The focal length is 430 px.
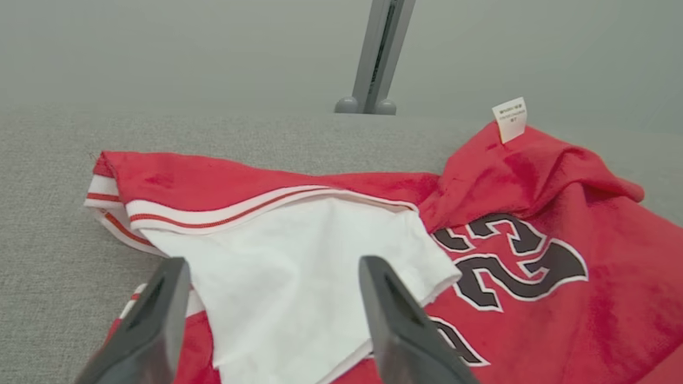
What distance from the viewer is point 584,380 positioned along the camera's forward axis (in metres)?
0.210

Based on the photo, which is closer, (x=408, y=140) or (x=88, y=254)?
(x=88, y=254)

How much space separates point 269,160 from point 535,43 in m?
0.657

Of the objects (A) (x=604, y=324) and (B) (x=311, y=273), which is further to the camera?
(A) (x=604, y=324)

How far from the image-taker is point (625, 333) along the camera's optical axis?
0.754ft

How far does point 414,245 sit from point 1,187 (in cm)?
26.9

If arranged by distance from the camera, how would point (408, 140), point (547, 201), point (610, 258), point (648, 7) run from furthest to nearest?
1. point (648, 7)
2. point (408, 140)
3. point (547, 201)
4. point (610, 258)

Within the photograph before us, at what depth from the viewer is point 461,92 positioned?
0.837m

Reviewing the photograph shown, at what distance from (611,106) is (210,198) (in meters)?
0.945

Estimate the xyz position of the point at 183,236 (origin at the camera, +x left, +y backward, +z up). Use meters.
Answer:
(0.072, -0.189, -0.020)

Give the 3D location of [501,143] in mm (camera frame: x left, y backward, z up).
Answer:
(-125, -359, 37)

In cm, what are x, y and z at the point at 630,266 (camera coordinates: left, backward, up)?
(-16.4, -25.7, -4.3)

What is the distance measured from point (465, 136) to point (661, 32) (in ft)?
2.173

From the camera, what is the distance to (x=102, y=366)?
0.065 meters

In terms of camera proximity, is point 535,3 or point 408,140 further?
point 535,3

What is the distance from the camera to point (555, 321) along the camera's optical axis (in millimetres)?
231

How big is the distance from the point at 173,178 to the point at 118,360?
0.164 m

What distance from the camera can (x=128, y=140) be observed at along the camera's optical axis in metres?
0.331

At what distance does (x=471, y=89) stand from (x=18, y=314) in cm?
79.9

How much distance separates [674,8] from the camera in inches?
32.67

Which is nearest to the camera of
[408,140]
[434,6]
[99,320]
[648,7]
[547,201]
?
[99,320]

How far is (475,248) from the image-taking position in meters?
0.270

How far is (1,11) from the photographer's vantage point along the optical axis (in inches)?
22.89
